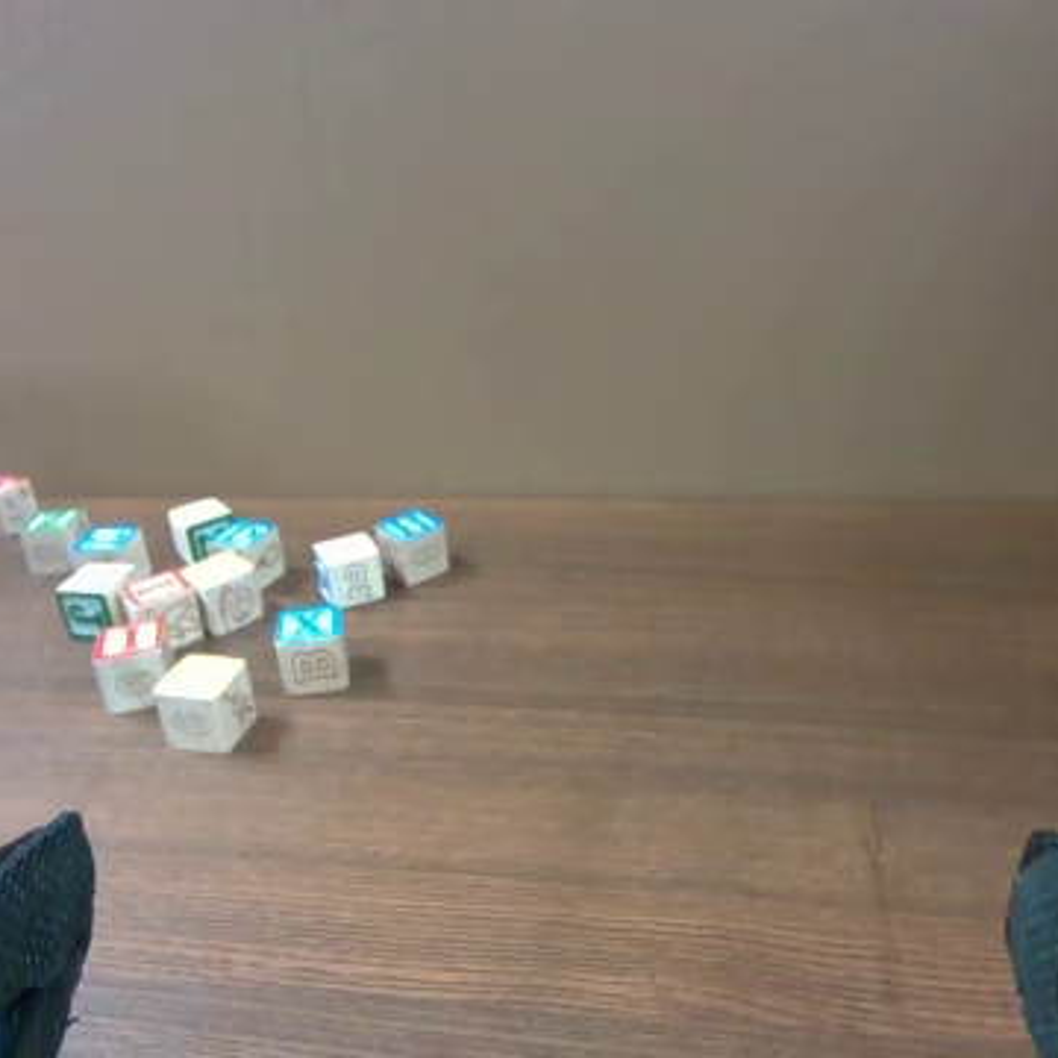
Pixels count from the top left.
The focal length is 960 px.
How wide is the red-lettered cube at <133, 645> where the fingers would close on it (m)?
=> 0.034 m.
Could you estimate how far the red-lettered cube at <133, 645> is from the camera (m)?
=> 0.439 m.
